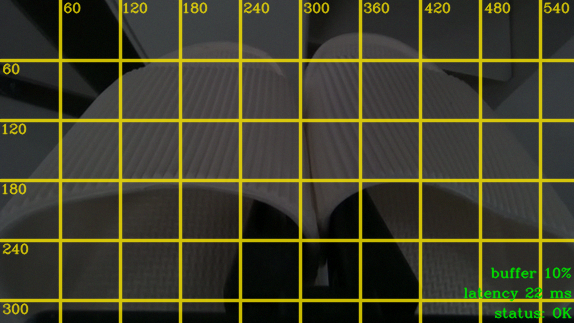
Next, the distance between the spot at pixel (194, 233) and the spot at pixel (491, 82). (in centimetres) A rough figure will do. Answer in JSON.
{"answer_cm": 44}
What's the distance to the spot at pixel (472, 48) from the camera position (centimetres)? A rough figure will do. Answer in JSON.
{"answer_cm": 41}
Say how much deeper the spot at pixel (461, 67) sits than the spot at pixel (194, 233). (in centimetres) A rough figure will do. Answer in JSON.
{"answer_cm": 26}
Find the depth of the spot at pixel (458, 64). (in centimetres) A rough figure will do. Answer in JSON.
{"answer_cm": 40}
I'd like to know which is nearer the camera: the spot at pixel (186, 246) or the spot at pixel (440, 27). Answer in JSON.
{"answer": "spot at pixel (186, 246)"}
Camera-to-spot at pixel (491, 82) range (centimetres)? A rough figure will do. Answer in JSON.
{"answer_cm": 40}
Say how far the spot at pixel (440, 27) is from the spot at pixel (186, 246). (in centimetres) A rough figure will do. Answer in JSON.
{"answer_cm": 46}
